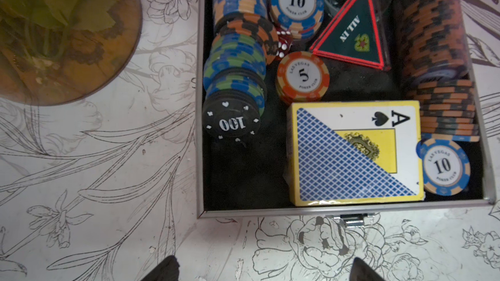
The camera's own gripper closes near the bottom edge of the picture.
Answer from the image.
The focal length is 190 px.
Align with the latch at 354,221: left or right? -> right
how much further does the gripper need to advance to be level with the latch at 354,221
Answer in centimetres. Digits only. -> 3
